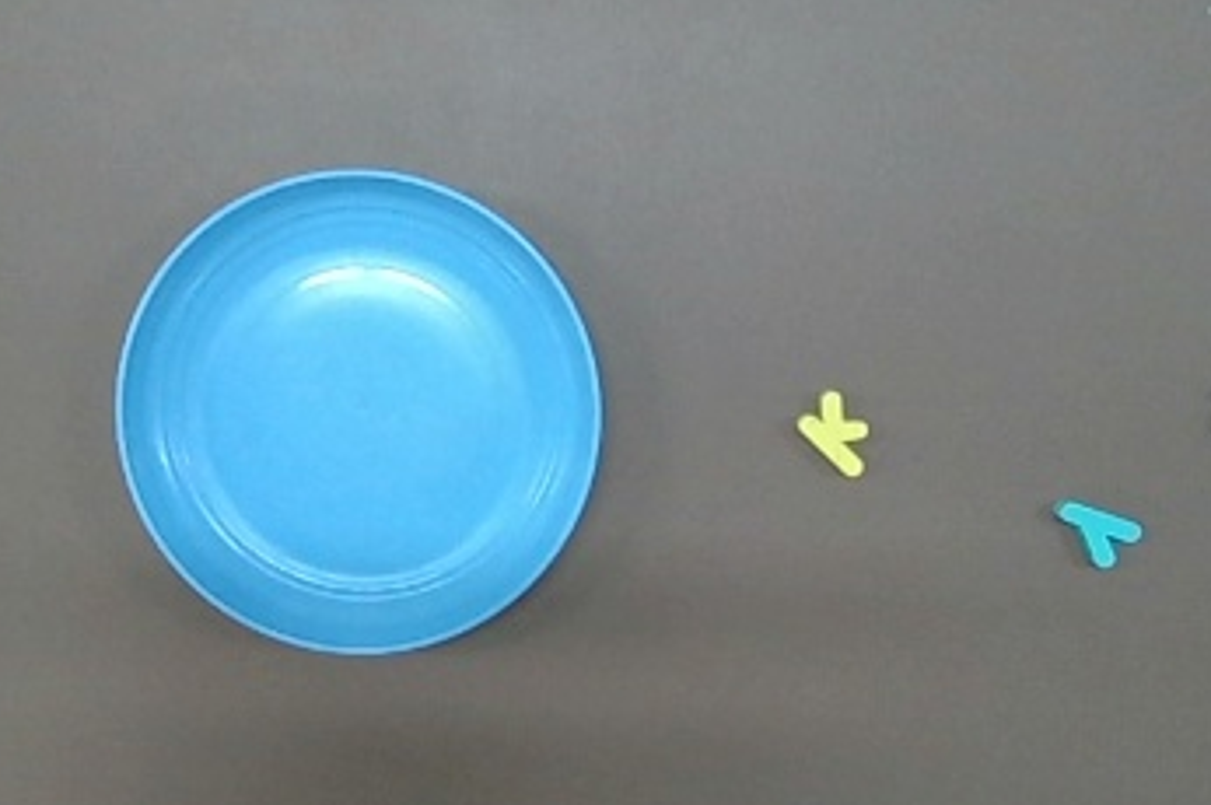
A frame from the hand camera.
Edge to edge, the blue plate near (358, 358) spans 19.5cm.
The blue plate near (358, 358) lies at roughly 56.6cm from the camera.
